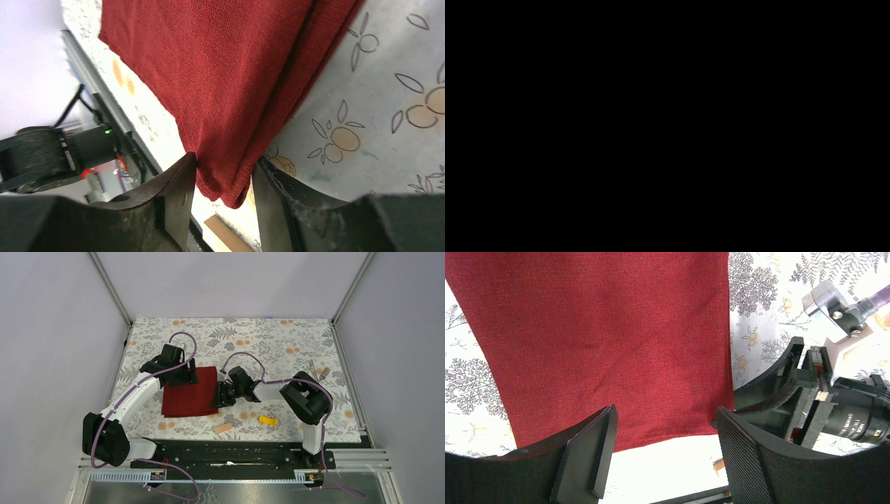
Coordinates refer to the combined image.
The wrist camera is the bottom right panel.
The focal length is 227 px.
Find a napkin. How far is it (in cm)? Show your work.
Pixel: (603, 341)
Endpoints: (482, 352), (729, 352)
Apparent span = 729 - 482 = 247 px
Real span ~ 25.9 cm
Distance = focal length * real span / apparent span = 227 * 25.9 / 247 = 23.8 cm
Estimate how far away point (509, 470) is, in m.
0.050
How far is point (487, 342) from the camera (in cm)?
21.3
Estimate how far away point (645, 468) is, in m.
0.304
